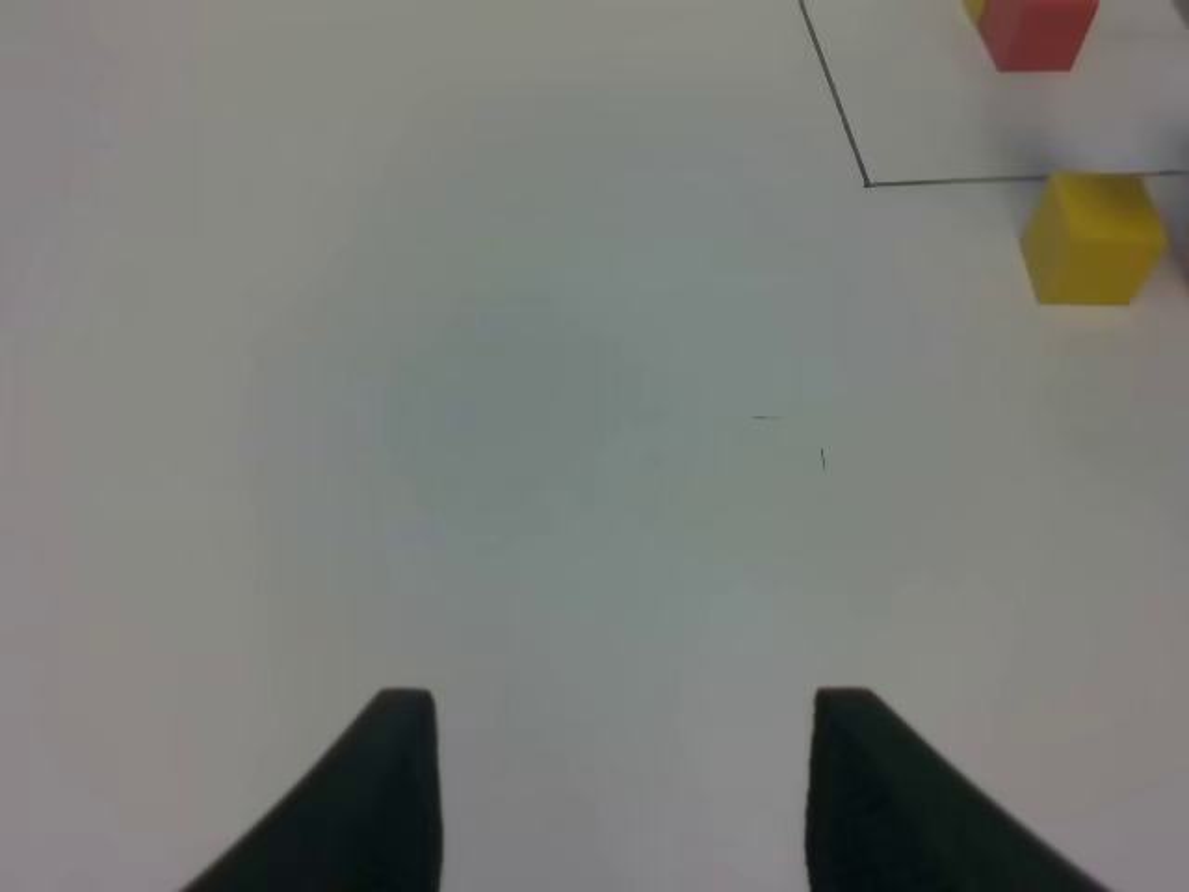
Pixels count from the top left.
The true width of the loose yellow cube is 5.0 centimeters.
